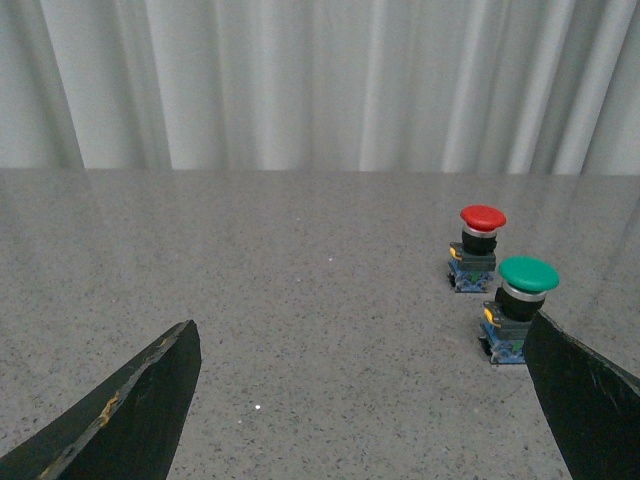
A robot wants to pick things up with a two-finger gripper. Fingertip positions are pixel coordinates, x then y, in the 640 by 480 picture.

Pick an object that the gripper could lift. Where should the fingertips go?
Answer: [[476, 292], [566, 319]]

